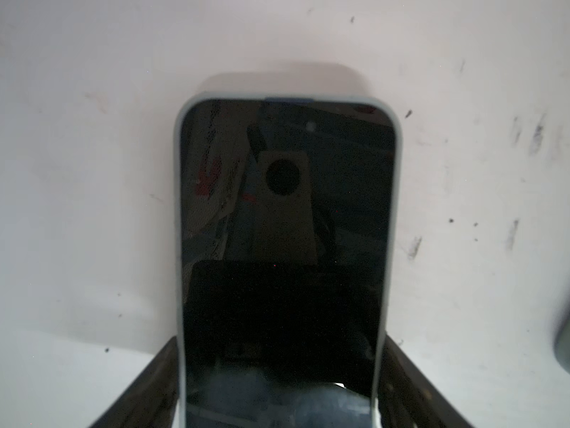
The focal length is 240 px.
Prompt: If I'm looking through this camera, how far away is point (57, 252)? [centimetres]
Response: 8.7 cm

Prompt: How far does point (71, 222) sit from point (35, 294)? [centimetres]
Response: 3.1 cm

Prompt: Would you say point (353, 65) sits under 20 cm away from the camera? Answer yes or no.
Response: yes

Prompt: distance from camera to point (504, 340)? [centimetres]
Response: 10.4 cm

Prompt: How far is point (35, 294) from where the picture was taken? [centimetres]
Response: 8.9 cm

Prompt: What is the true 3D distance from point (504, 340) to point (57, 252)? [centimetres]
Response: 18.1 cm

